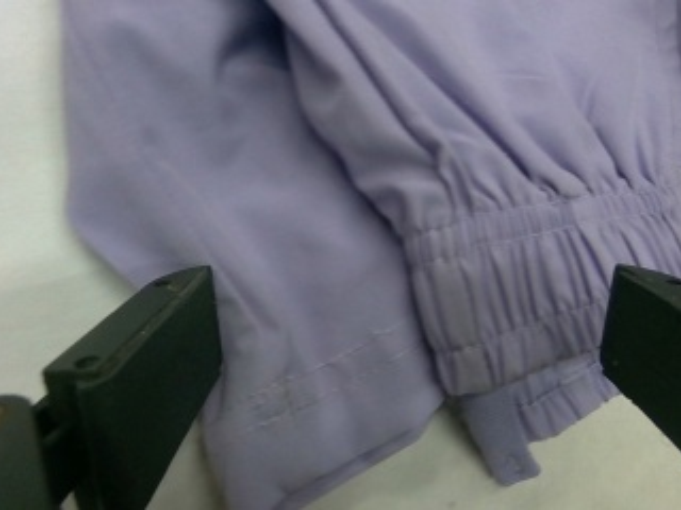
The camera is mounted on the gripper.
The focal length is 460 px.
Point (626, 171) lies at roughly 0.122 meters from the camera.
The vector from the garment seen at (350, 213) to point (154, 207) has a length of 0.042 meters.
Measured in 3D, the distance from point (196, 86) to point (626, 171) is 0.113 meters.
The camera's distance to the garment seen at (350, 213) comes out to 0.108 meters.
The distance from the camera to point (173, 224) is 0.100 meters.
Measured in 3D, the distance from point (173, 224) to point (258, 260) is 0.019 meters.
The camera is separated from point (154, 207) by 0.101 meters.
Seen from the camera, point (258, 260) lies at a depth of 0.103 meters.
